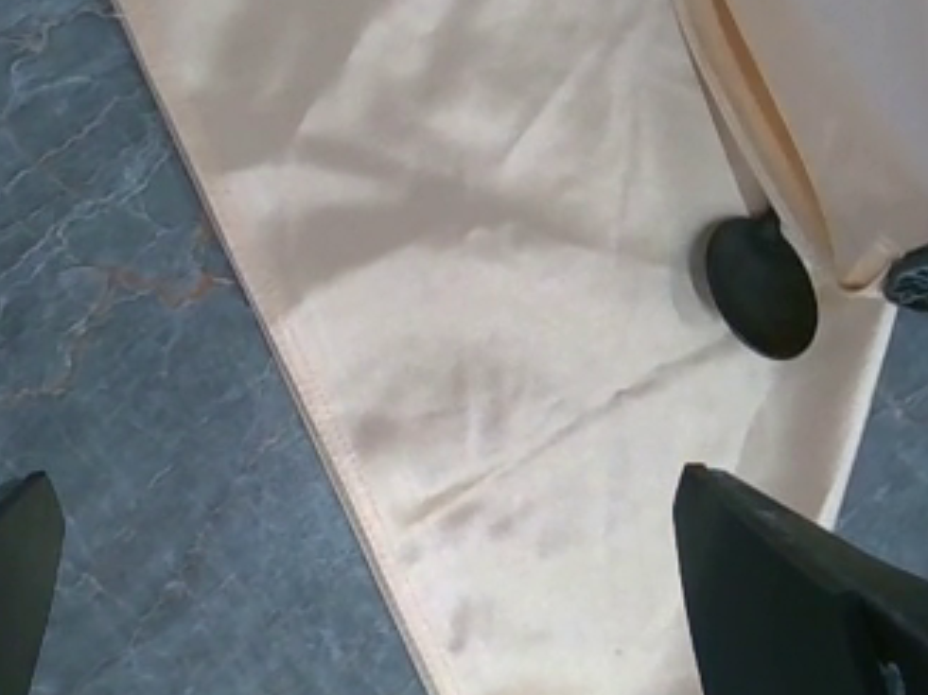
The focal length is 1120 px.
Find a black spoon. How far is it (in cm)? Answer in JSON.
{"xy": [759, 285], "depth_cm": 38.0}
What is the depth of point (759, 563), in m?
0.12
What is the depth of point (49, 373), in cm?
31.8
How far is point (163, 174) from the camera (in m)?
0.33
